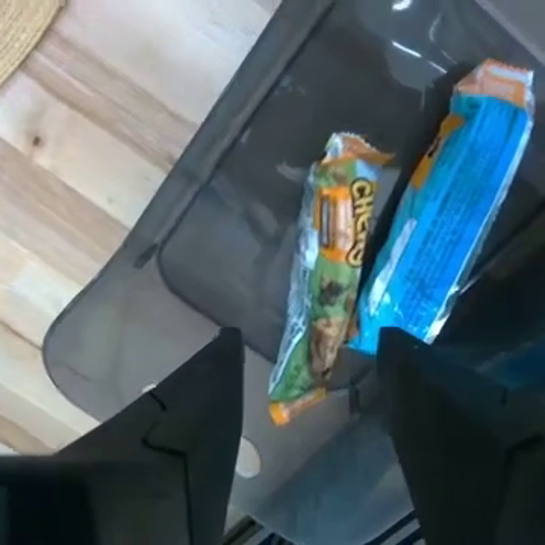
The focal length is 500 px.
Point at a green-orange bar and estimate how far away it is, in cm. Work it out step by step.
Location: (323, 288)
Edges: (294, 274), (357, 288)
Size in the image = √((357 - 294)² + (288 - 274)²) = 65 px
Actual size ≈ 2.6 cm
Distance from the camera = focal length × actual size / size in the image = 500 × 2.6 / 65 = 20.0 cm
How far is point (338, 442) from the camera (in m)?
0.243
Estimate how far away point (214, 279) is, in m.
0.235
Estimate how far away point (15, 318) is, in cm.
26.1
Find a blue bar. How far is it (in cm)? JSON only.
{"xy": [444, 214], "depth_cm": 17.7}
